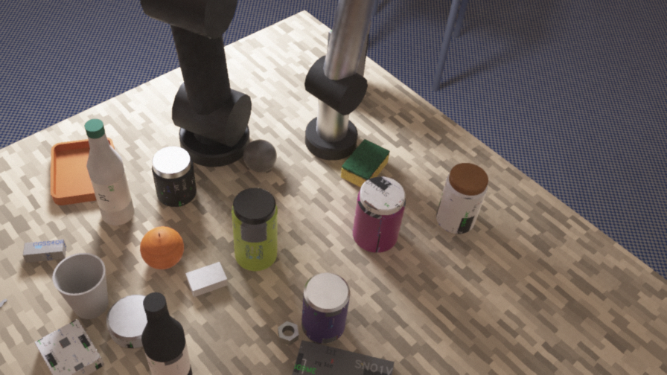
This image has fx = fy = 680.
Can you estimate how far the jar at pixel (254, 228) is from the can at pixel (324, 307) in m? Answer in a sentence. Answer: They're about 0.18 m apart.
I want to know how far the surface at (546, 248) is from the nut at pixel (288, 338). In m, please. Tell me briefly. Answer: Straight line: 0.53 m.
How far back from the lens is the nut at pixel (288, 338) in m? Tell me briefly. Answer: 1.12 m.
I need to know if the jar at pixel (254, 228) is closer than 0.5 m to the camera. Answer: No
